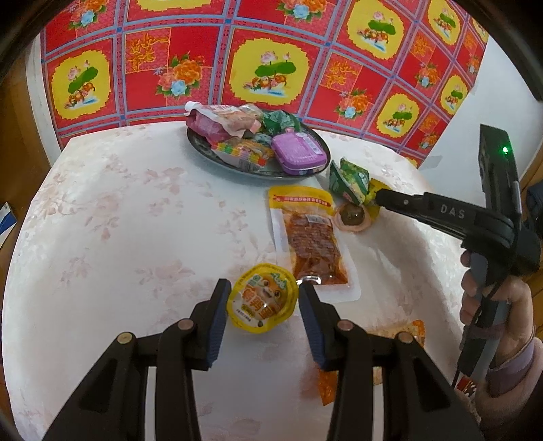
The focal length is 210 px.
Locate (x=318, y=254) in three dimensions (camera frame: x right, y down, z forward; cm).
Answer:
(4.4, 1.8, 15.9)

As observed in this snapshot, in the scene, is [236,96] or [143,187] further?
[236,96]

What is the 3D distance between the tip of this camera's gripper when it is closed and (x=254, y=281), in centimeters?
1.6

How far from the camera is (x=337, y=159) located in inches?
10.69

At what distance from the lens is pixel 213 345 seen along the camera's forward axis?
0.073m

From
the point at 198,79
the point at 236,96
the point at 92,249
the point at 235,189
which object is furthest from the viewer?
the point at 236,96

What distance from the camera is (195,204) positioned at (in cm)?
17.1

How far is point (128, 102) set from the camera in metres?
0.216

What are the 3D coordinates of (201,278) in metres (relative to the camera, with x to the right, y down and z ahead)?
(-0.042, 0.032, 0.136)

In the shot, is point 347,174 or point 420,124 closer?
point 347,174

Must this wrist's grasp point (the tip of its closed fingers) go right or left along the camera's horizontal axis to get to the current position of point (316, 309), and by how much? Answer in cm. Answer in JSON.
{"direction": "right", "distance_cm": 2.5}

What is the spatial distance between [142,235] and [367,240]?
205mm

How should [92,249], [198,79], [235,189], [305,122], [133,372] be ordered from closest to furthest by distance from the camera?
1. [133,372]
2. [92,249]
3. [235,189]
4. [198,79]
5. [305,122]

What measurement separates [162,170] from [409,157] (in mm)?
576

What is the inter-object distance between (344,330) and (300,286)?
0.140 ft

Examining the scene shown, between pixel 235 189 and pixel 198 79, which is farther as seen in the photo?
pixel 198 79

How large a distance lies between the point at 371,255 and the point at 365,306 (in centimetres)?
5.4

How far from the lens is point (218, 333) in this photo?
82 mm

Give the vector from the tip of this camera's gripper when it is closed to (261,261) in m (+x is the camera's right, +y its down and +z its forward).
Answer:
(-0.001, -0.012, 0.023)

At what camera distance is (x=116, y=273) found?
12.0 centimetres

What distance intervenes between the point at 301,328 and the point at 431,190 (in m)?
0.375

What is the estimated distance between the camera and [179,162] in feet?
0.647

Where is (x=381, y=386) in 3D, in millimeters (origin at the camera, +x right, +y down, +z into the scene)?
(92, 120, 107)

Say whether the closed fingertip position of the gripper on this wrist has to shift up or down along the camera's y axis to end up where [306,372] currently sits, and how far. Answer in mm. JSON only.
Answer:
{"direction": "down", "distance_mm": 58}

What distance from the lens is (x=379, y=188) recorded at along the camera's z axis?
196mm

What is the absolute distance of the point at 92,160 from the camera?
0.175m

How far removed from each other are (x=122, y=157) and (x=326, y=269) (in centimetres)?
24.0
